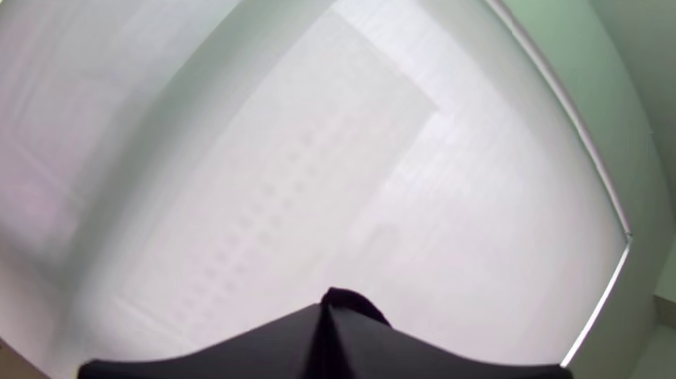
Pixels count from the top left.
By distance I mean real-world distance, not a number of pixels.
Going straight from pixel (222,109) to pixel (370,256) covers 39.4 cm.
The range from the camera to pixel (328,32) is 61.8 cm.
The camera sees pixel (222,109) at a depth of 58.0 cm.
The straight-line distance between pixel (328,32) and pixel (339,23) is 3.0 cm.
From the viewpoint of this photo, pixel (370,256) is 69.1 cm away.
